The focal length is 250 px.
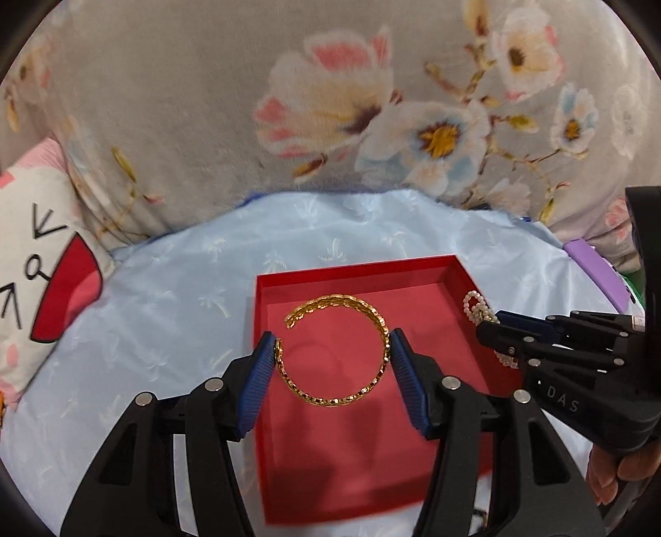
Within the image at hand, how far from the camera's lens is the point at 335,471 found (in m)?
0.165

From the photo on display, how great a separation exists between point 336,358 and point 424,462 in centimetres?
14.0

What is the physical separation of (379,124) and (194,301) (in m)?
0.334

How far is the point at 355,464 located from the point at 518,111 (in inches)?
19.90

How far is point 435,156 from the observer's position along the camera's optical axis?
13.31 inches

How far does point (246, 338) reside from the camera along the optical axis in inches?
10.41

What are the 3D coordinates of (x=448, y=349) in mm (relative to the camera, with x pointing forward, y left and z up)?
(251, -131, -91)

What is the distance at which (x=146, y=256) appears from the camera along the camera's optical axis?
33.1 centimetres

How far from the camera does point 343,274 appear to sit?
0.929 ft

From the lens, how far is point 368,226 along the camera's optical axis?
0.371 m

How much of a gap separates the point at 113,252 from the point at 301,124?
41.3 centimetres

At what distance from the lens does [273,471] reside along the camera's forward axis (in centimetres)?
15.7

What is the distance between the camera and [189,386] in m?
0.215

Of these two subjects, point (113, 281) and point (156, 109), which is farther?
point (113, 281)

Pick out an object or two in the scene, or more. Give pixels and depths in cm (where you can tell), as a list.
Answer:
- gold bangle [337,351]
- pale blue cloth [174,298]: 28.6 cm
- red box [448,271]: 30.5 cm

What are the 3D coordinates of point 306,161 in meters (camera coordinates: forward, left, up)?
(0.338, 0.034, 0.151)

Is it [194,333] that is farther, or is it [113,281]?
[113,281]

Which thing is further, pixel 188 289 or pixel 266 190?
pixel 266 190
